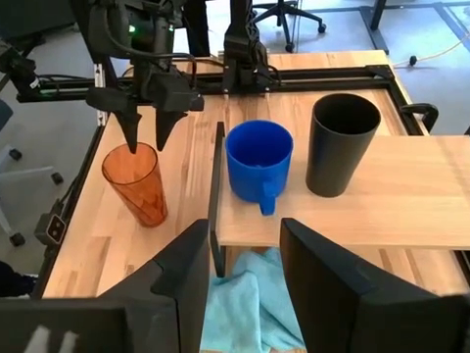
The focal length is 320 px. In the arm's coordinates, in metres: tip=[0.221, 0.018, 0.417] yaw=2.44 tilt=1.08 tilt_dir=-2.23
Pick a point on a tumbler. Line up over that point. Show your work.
Tumbler: at (137, 183)
Where the gripper would land: below the picture
Offset right in the picture ≈ -0.158 m
Offset up in the picture ≈ 0.262 m
Picture right, in the arm's axes = (cos(yaw), sin(yaw)) = (cos(2.44), sin(2.44)) = (-0.764, 0.645)
Picture up, in the arm's axes = (-sin(yaw), cos(yaw)) = (-0.645, -0.764)
Move = offset right × picture right + offset up × picture up = -0.158 × (-0.764, 0.645) + 0.262 × (-0.645, -0.764) = (-0.048, -0.302) m
Goal = tip + move = (0.221, 0.018) + (-0.048, -0.302) = (0.173, -0.284) m
Length of the move = √((-0.048)² + (-0.302)²) = 0.306 m
Lined up to begin with (within 0.02 m)? 0.306 ≥ 0.02, so no
